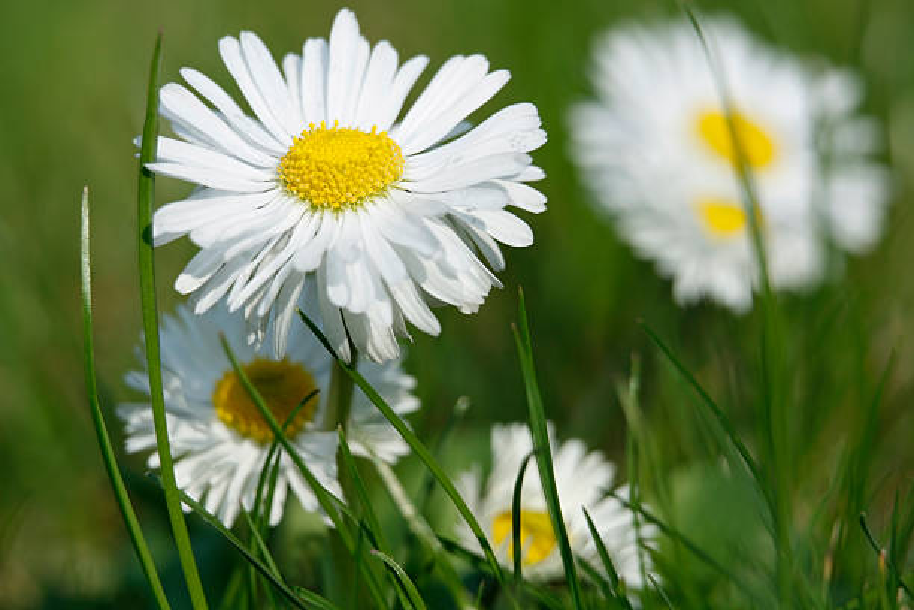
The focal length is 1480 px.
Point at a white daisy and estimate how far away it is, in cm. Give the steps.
Position in the image: (347, 187)
Opposite edges: (150, 166), (544, 199)
Size in pixels = sqrt((544 - 150)^2 + (199 - 166)^2) = 395 px
True size ≈ 2.5 cm
Distance = focal length * true size / size in pixels = 1480 * 2.5 / 395 = 9.4 cm
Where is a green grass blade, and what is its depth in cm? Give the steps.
Position in the image: (415, 447)
Opposite edges: (299, 310), (502, 582)
Size in pixels = sqrt((502 - 299)^2 + (582 - 310)^2) = 339 px
True size ≈ 2.1 cm
Distance = focal length * true size / size in pixels = 1480 * 2.1 / 339 = 9.2 cm
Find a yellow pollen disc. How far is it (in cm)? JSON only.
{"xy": [341, 165], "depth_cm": 9.6}
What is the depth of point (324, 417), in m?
0.105
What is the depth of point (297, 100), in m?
0.104
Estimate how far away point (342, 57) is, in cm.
10.2
